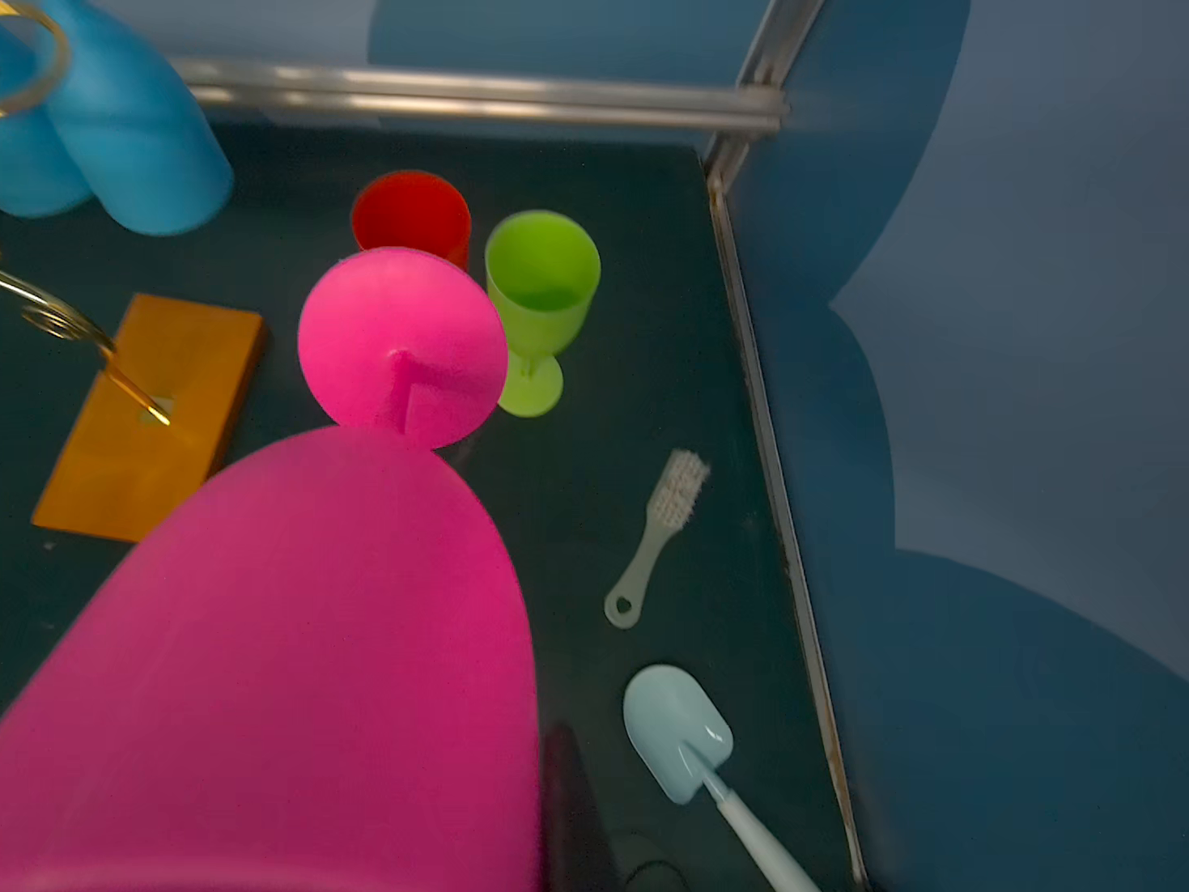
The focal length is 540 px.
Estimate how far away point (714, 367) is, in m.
0.564
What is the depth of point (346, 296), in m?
0.167
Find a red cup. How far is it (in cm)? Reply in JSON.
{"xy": [409, 207], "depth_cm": 42.6}
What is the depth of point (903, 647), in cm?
42.3
